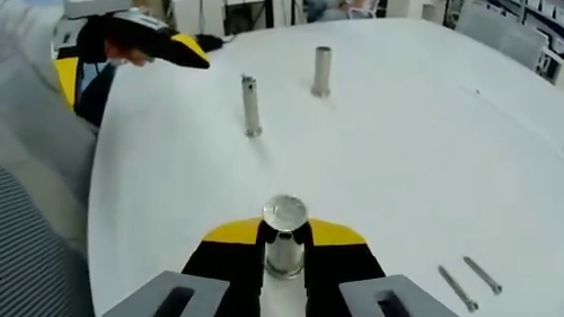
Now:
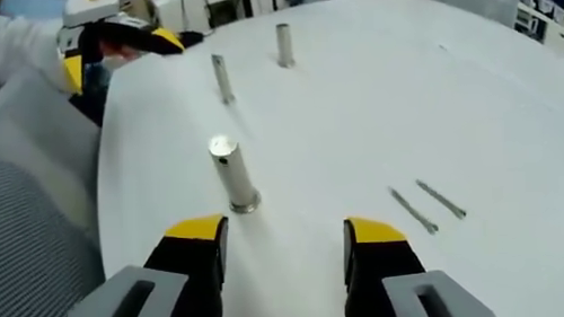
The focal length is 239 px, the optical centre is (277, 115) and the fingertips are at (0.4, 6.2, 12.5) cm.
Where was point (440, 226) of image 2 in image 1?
[480, 304]
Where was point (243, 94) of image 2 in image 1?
[270, 123]
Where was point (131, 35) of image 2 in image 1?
[144, 37]
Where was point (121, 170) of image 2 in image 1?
[119, 189]
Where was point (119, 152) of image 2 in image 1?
[117, 169]
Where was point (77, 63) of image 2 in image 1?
[72, 65]
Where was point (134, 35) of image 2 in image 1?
[149, 38]
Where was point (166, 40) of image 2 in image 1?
[189, 49]
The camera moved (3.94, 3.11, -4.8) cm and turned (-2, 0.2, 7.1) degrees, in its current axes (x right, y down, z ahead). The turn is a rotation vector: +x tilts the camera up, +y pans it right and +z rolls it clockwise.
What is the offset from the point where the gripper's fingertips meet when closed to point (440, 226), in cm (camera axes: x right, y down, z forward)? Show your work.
In image 1: (480, 304)
Lens distortion: too large to triangulate
Depth by eye: about 13.4 cm
Right of the camera: about 12.2 cm
Down from the camera: about 8.3 cm
From the fingertips = (right, down, depth) - fingertips = (12.2, 8.3, 13.4) - (0.4, 6.2, 12.5) = (11.8, 2.1, 0.9) cm
Is that point where the fingertips would close? no
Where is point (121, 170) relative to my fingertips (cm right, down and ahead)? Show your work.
In image 1: (119, 189)
Lens distortion: too large to triangulate
Depth by eye: about 22.0 cm
Right of the camera: about -17.4 cm
Down from the camera: about 6.1 cm
From the fingertips = (right, down, depth) - fingertips = (-17.4, 6.1, 22.0) - (0.4, 6.2, 12.5) = (-17.8, -0.1, 9.5) cm
Is that point where the fingertips would close? no
